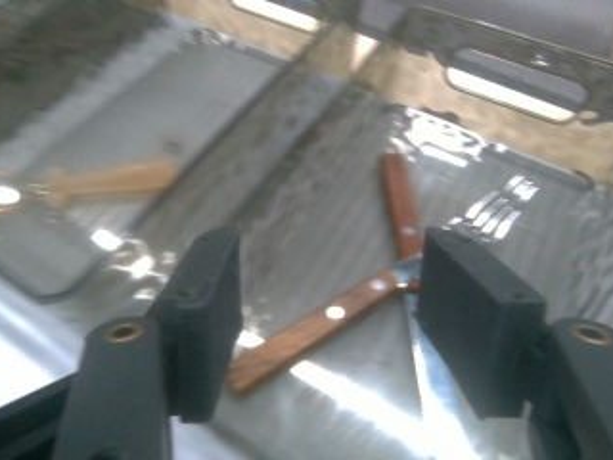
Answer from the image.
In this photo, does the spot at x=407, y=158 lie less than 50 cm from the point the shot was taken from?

Yep

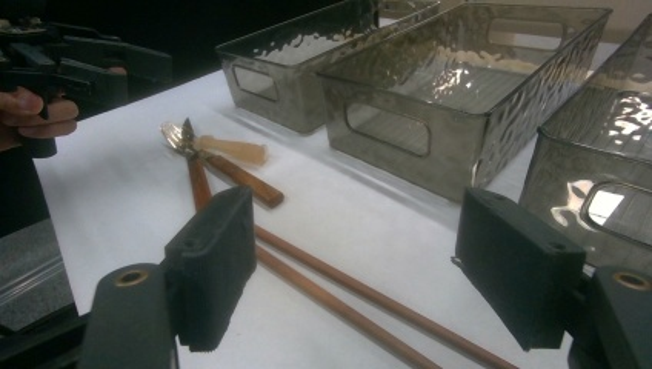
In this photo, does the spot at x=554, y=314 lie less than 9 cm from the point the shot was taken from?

Yep

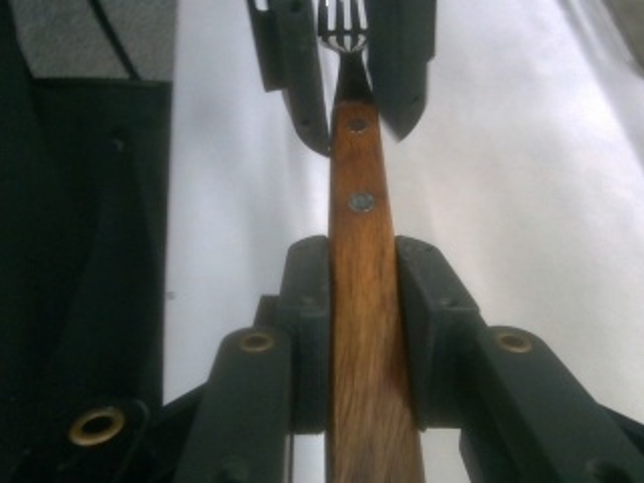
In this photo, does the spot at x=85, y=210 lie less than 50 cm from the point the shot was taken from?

Yep

